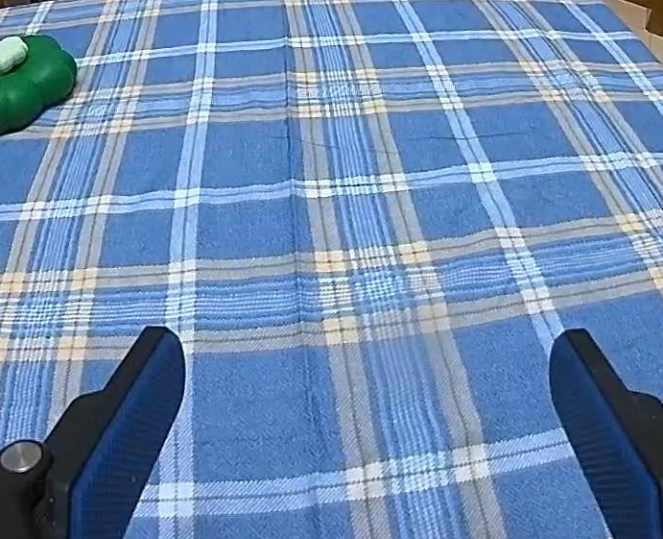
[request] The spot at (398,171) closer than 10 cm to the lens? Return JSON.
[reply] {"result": false}
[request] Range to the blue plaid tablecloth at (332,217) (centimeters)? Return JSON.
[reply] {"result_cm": 28.0}
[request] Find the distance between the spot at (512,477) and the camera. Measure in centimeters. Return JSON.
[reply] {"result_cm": 19.7}
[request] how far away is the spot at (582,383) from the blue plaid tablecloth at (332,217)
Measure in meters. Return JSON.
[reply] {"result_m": 0.195}
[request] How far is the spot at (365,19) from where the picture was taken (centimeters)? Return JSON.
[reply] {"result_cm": 41.3}
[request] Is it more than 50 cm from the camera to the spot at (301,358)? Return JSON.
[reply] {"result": false}
